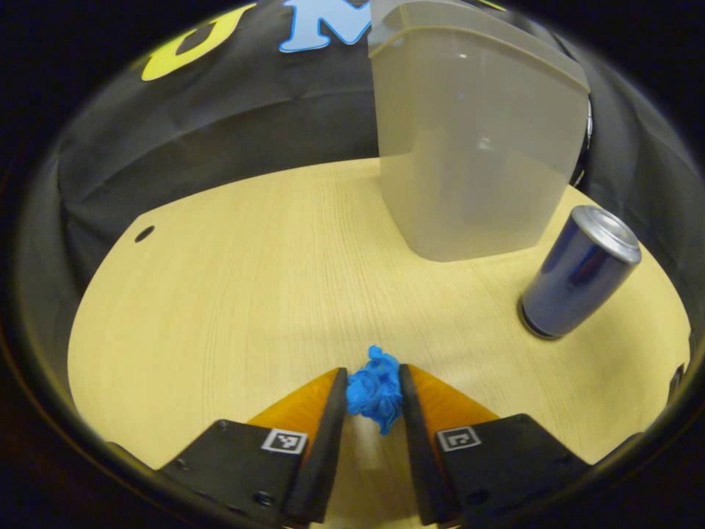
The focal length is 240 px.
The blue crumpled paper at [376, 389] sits 11.6 cm from the camera.
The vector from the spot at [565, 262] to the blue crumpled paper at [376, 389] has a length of 16.1 cm.
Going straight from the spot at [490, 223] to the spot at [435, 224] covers 5.8 cm.
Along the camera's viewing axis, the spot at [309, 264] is 25.1 cm out.
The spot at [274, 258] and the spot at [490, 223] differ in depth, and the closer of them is the spot at [490, 223].
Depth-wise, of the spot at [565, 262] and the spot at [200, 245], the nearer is the spot at [565, 262].
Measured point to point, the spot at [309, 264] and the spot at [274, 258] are 4.7 cm apart.
